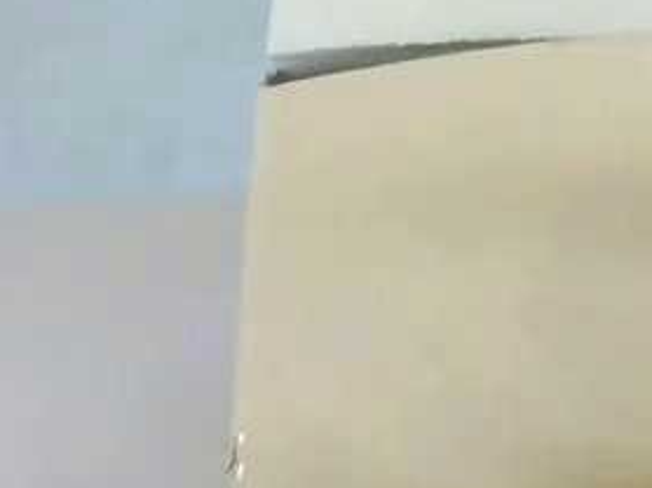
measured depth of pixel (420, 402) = 0.21 meters
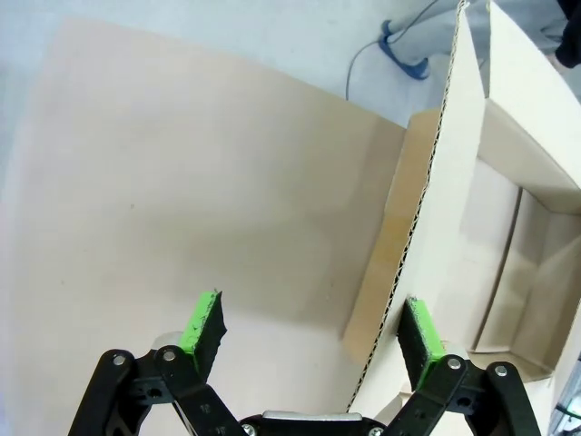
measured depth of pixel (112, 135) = 0.24 meters
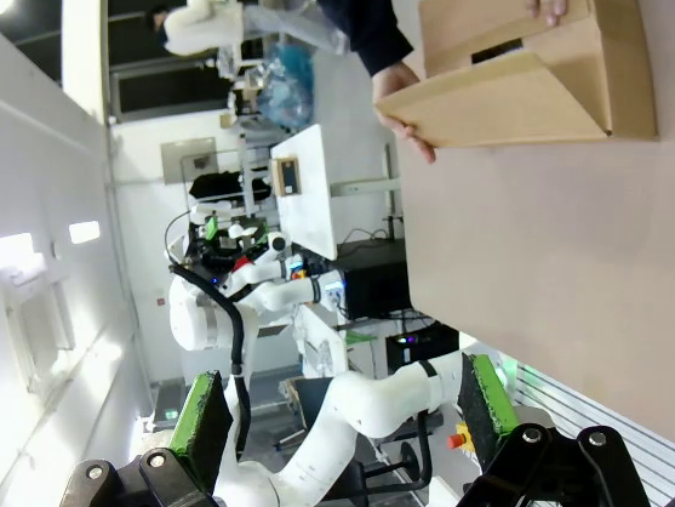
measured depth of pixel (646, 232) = 0.43 meters
